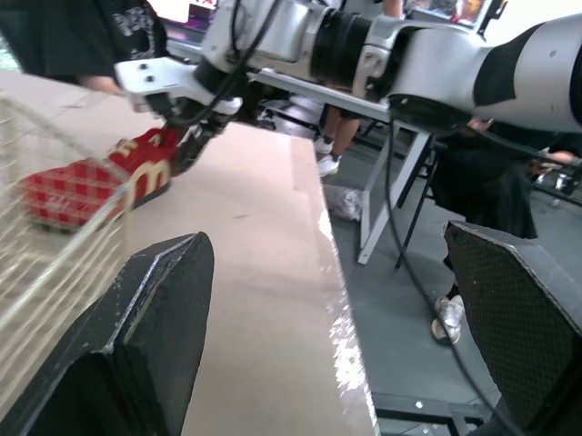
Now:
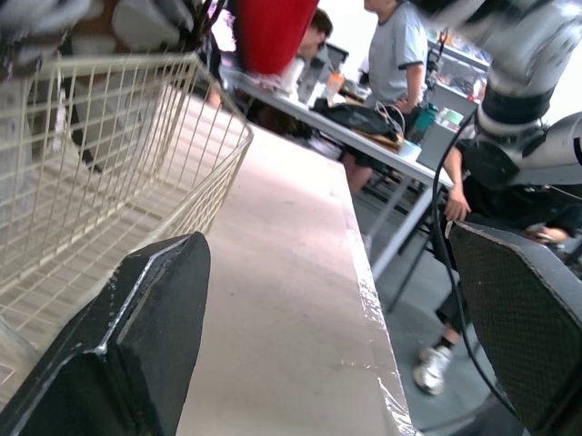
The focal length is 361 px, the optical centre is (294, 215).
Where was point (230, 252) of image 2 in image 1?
hidden
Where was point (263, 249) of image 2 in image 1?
hidden
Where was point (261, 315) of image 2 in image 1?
hidden
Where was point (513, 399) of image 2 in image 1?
on the gripper
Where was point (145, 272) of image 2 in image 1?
on the gripper
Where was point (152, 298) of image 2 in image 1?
on the gripper
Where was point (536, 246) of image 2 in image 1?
on the gripper
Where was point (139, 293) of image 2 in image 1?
on the gripper
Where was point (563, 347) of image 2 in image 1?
on the gripper
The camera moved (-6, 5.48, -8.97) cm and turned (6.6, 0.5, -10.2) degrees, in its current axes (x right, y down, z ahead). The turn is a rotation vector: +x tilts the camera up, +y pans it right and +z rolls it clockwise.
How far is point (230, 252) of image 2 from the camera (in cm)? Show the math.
Match in image 1: hidden, so can't triangulate
Depth ≈ 33.5 cm
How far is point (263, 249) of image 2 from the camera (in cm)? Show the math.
Match in image 1: hidden, so can't triangulate
Depth ≈ 36.5 cm
